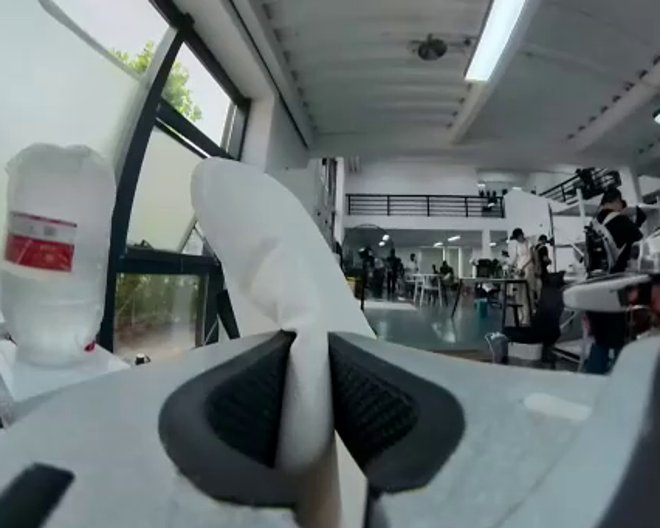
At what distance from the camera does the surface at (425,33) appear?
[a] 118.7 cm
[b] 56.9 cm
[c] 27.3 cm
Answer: [a] 118.7 cm
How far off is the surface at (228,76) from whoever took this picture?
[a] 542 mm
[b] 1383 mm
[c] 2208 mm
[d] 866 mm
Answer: [b] 1383 mm
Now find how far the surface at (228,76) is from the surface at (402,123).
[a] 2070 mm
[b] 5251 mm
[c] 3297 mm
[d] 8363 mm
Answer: [a] 2070 mm
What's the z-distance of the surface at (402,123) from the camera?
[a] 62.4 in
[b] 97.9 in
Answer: [b] 97.9 in
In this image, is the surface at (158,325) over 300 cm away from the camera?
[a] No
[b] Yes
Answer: [a] No
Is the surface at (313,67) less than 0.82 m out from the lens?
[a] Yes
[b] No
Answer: [b] No
